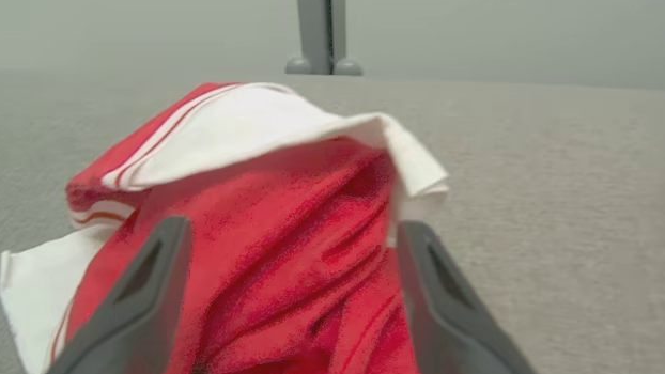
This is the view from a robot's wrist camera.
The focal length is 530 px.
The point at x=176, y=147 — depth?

7.3 inches

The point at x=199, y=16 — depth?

28.2 inches

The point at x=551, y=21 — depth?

24.5 inches

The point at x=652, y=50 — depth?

24.2 inches

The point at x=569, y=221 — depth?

10.2 inches

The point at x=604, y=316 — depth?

8.4 inches

